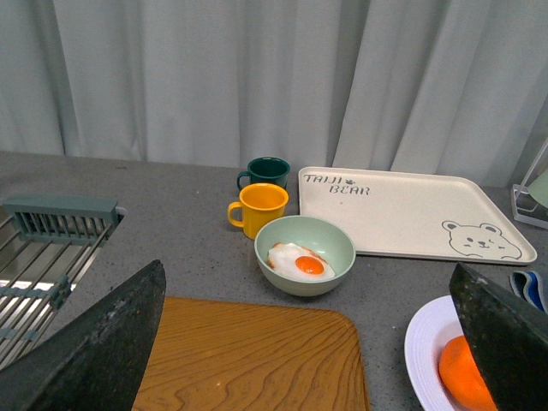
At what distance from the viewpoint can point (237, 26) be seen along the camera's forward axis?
0.60 m

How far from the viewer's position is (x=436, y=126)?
2.186 ft

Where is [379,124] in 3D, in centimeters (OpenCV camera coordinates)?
(21.1, -17.1, 67.8)

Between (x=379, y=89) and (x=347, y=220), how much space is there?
253 mm

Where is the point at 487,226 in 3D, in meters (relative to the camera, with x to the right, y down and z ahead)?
(0.385, 0.029, 0.610)

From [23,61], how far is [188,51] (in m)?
0.32

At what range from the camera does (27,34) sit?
0.63 metres

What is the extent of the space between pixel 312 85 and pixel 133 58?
0.35 metres

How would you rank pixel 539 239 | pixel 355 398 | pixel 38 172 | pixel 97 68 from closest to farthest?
1. pixel 355 398
2. pixel 539 239
3. pixel 97 68
4. pixel 38 172

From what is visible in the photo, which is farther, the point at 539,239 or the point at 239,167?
the point at 239,167

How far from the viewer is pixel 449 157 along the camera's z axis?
0.72 meters

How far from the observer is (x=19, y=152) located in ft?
2.52

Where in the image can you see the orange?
[458, 376]

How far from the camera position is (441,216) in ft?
2.07

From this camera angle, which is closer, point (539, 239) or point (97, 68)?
point (539, 239)

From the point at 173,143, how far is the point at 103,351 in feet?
2.31

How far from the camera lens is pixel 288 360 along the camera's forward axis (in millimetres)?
358

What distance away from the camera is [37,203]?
601 mm
